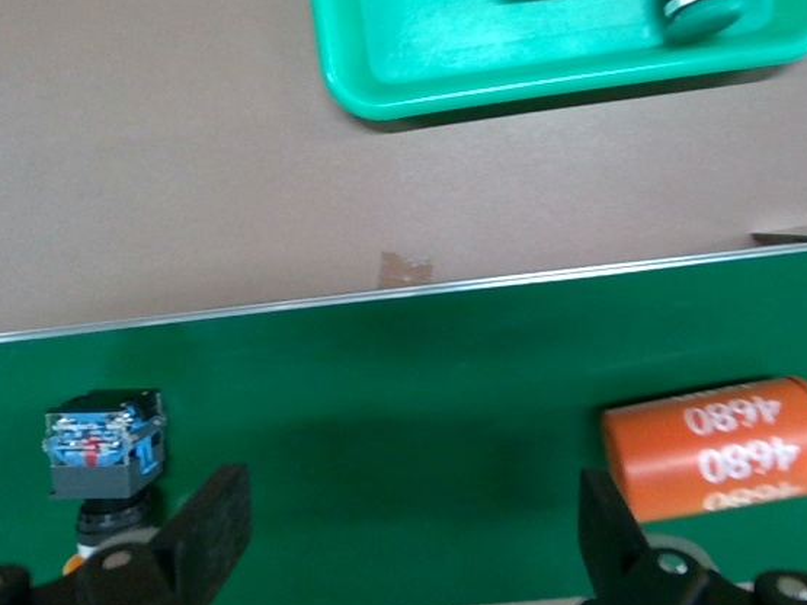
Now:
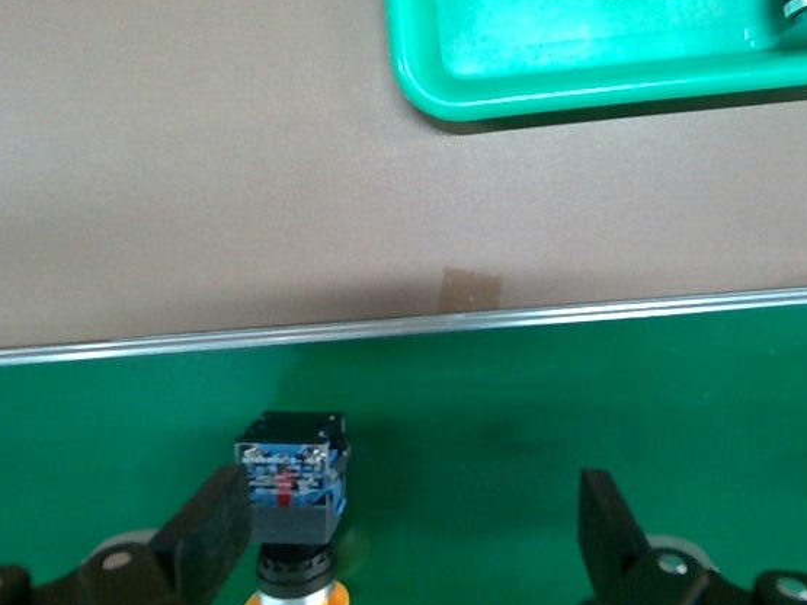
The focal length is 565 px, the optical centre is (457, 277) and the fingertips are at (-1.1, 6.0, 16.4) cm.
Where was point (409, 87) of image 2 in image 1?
[337, 93]
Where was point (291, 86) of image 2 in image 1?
[239, 96]
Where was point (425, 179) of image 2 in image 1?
[360, 173]
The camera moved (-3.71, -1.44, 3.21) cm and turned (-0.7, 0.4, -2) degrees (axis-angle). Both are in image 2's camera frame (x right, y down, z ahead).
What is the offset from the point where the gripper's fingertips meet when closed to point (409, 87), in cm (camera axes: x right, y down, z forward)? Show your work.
In image 1: (337, 93)
Lens distortion: small
Without the rotation = (337, 93) rotated by (0.7, -0.4, 2) degrees = (339, 81)
Disparity in x = 339 − 409 = -70 px
Pixels from centre = 339 − 457 = -118 px
Depth = (focal length × move right − pixels from centre × move ahead) / disparity = (565 × (-3.71) − (-118) × 3.21) / (-70) = (-2096.15 − (-378.78)) / (-70) = -1717.37 / (-70) = 24.5 cm
Right of the camera = (x − centre x) × depth / focal length = (409 − 457) × 24.5 / 565 = -2.1 cm
Down from the camera = (y − centre y) × depth / focal length = (87 − 277) × 24.5 / 565 = -8.2 cm
Offset = (right, down, depth) − fingertips = (-2.1, -8.2, 24.5) − (-1.1, 6.0, 16.4) = (-1.0, -14.2, 8.1) cm
If I closed now, would that point be between the fingertips? no
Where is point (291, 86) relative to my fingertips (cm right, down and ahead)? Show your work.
In image 1: (239, 96)
Lens distortion: small
Without the rotation = (239, 96) rotated by (0.7, -0.4, 2) degrees = (240, 80)
Disparity in x = 240 − 291 = -51 px
Pixels from centre = 240 − 457 = -217 px
Depth = (focal length × move right − pixels from centre × move ahead) / disparity = (565 × (-3.71) − (-217) × 3.21) / (-51) = (-2096.15 − (-696.57)) / (-51) = -1399.58 / (-51) = 27.4 cm
Right of the camera = (x − centre x) × depth / focal length = (291 − 457) × 27.4 / 565 = -8.1 cm
Down from the camera = (y − centre y) × depth / focal length = (86 − 277) × 27.4 / 565 = -9.3 cm
Offset = (right, down, depth) − fingertips = (-8.1, -9.3, 27.4) − (-1.1, 6.0, 16.4) = (-7.0, -15.3, 11.0) cm
If I closed now, would that point be between the fingertips? no
